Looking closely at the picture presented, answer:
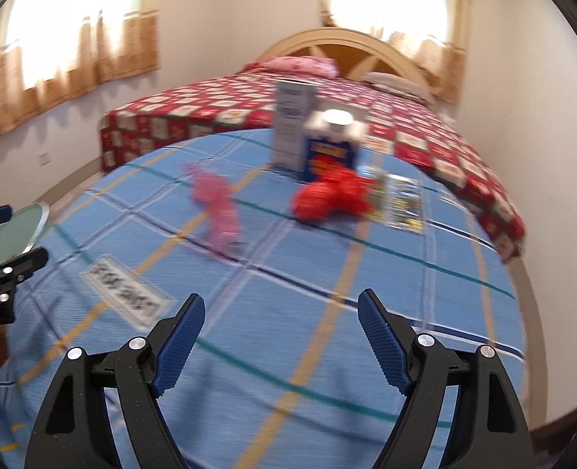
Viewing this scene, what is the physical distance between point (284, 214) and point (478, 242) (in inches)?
10.22

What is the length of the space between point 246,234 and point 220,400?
0.502 ft

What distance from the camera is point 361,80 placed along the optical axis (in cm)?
190.3

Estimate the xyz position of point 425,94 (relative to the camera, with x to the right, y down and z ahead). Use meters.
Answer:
(1.224, -1.225, 1.585)

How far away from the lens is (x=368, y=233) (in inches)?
9.74

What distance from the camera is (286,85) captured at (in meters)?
0.266

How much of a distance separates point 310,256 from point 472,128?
103.64 inches

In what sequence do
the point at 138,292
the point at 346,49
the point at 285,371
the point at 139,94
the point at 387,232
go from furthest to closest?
the point at 346,49
the point at 139,94
the point at 387,232
the point at 138,292
the point at 285,371

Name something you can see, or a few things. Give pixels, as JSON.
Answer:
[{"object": "pink bag", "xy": [216, 203]}]

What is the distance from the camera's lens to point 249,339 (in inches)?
6.02

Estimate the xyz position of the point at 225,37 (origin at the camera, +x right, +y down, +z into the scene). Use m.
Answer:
(-0.708, -2.307, 2.014)

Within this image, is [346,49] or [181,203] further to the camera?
[346,49]

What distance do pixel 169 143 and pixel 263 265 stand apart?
711 mm

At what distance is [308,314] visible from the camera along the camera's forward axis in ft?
0.565

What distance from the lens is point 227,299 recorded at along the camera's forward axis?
17.5 centimetres

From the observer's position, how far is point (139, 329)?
5.61 inches

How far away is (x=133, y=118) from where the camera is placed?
2.255ft

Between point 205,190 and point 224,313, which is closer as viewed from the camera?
point 224,313
